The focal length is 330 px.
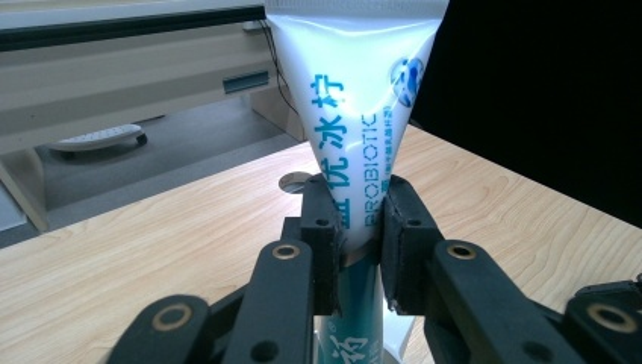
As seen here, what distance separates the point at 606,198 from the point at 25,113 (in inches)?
62.58

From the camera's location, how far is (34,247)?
34.2 cm

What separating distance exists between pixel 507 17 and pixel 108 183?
1588 millimetres

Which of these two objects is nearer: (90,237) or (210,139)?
(90,237)

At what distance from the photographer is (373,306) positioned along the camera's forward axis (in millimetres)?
98

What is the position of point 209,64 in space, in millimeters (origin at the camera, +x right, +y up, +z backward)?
(-438, 461, -1285)

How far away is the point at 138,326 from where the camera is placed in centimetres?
5.4

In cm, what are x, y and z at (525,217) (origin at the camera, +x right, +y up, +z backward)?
(22.9, -4.0, -36.4)

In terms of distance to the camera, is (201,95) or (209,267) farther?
(201,95)

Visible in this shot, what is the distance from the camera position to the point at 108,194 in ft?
4.56

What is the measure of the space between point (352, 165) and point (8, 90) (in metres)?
1.36

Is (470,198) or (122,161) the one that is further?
(122,161)

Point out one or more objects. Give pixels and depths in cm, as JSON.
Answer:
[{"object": "tube", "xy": [356, 130], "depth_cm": 7.9}]

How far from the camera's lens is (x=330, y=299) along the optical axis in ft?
0.26

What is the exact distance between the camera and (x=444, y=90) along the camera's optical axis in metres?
0.85

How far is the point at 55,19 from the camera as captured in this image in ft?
2.92

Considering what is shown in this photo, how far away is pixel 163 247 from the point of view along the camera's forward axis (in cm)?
33.9
